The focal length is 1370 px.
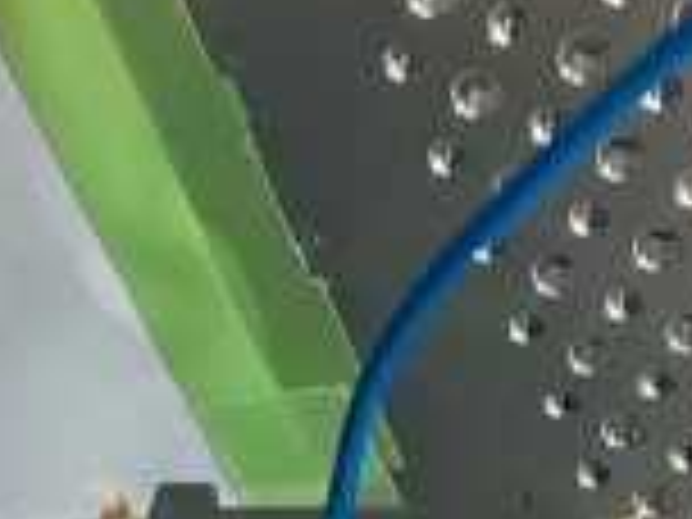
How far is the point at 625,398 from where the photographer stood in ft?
0.907

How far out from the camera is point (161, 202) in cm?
27.8

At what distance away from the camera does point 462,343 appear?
27.9 cm

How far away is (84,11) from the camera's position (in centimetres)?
25.8

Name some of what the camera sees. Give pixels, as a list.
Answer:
- blue cable [580,143]

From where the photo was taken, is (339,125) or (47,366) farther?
(47,366)

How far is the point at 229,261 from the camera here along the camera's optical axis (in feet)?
0.924

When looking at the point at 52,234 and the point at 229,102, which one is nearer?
the point at 229,102

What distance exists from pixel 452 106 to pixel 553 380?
0.063 metres

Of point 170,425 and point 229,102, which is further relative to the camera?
point 170,425

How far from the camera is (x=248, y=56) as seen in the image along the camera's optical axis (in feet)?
0.837

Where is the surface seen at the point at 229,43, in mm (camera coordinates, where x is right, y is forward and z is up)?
(-21, 254, 39)

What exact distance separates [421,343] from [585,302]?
0.117ft

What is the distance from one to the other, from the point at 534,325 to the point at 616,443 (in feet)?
0.107

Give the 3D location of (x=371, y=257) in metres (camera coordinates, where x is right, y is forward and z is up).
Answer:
(0.005, 0.272, 0.000)

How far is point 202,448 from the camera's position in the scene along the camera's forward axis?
1.034 feet

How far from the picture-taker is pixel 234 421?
0.306 m
